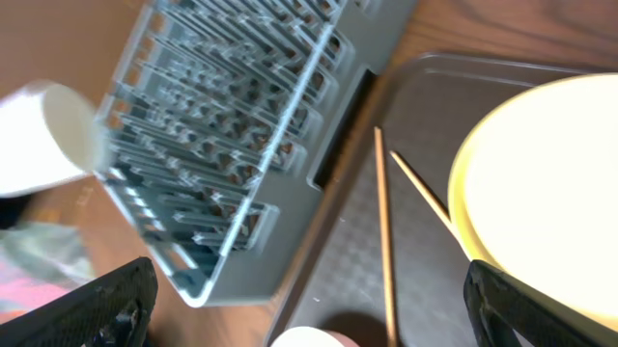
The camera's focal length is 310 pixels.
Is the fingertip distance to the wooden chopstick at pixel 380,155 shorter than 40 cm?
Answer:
Yes.
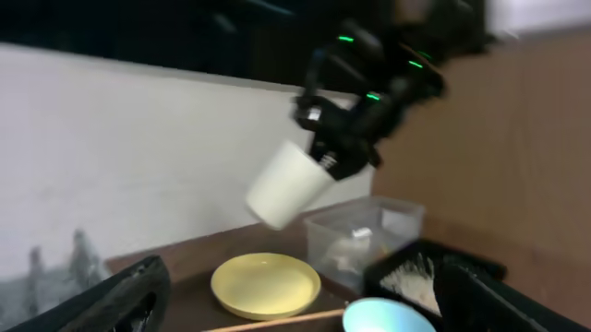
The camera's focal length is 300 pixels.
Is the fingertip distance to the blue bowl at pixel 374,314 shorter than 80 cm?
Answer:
Yes.
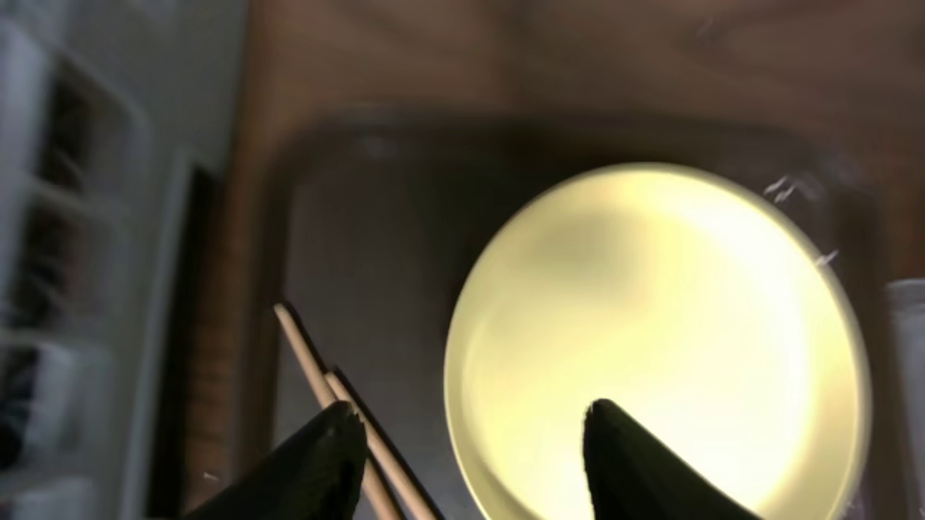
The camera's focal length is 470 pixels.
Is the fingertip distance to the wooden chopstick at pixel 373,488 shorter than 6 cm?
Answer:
No.
